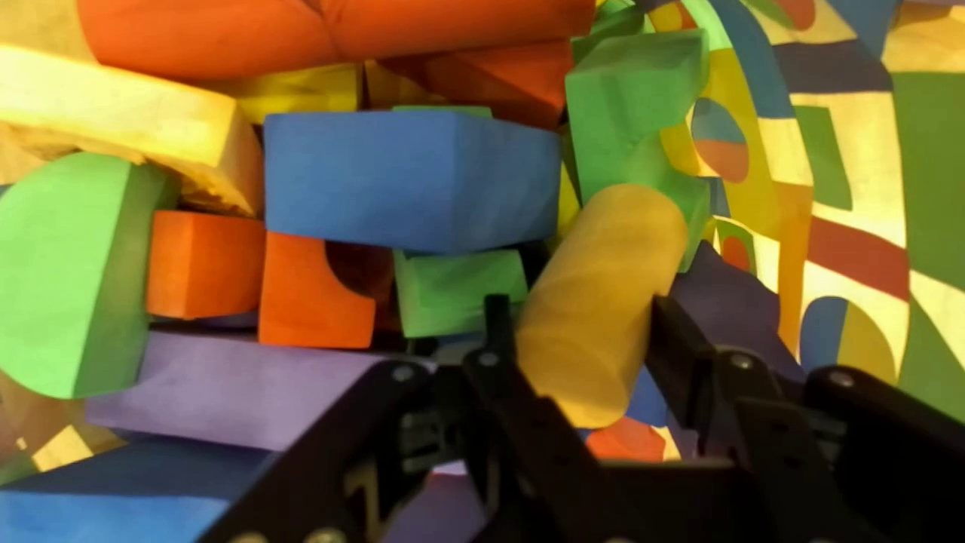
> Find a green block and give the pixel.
x=634, y=98
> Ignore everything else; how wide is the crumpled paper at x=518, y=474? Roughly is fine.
The camera can't see the crumpled paper from here.
